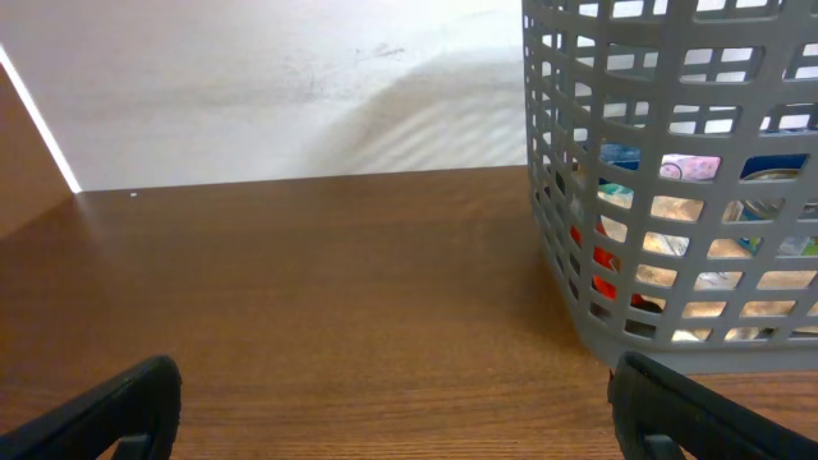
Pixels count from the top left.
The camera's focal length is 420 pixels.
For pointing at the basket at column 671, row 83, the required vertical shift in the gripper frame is up.
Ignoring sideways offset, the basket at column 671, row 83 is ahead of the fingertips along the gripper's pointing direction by 11.6 cm.
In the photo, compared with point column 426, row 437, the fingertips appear higher.
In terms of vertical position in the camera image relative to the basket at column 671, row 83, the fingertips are further down.
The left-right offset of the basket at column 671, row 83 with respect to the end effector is 11.2 cm to the right.
